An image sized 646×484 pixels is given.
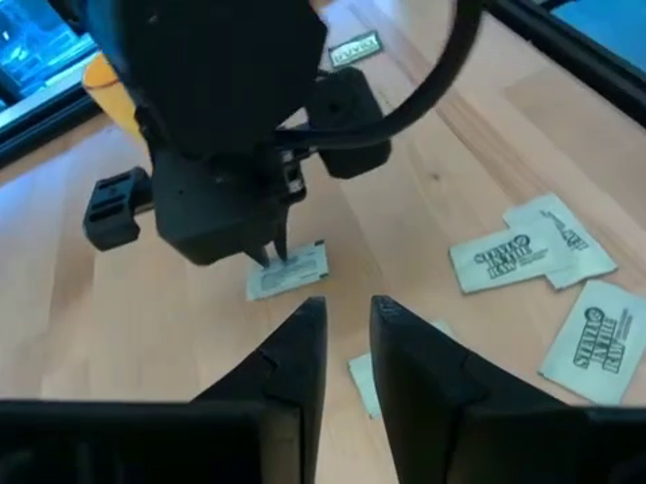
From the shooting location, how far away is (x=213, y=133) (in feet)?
0.481

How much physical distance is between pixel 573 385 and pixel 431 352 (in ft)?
0.591

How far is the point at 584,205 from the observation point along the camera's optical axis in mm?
271

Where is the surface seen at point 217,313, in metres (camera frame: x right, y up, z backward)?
(-0.078, -0.053, -0.315)

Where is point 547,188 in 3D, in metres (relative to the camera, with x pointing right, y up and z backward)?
(0.142, 0.034, -0.285)

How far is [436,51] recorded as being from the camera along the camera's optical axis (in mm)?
401

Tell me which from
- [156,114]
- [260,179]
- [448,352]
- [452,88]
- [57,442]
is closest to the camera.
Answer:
[57,442]

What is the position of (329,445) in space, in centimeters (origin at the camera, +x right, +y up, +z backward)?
(0.3, -11.2, -23.8)

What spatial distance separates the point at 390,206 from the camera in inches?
12.51

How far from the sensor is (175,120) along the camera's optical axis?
0.138 m

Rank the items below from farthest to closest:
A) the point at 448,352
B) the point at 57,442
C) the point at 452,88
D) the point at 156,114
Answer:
the point at 452,88 → the point at 156,114 → the point at 448,352 → the point at 57,442

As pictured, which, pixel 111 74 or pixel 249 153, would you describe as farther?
pixel 111 74

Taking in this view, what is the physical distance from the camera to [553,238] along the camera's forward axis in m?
0.262

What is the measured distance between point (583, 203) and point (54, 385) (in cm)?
39.7

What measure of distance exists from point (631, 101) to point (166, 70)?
1.006 ft

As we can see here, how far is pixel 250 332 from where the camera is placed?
0.297 metres

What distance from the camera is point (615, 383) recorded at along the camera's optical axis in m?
0.212

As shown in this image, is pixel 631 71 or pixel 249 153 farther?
pixel 631 71

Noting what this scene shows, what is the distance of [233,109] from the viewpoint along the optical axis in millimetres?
145

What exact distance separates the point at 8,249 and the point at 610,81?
0.581 m

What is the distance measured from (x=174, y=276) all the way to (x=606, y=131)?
32.9cm

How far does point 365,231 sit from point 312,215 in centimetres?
4.7

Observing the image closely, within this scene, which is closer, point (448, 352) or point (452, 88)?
point (448, 352)
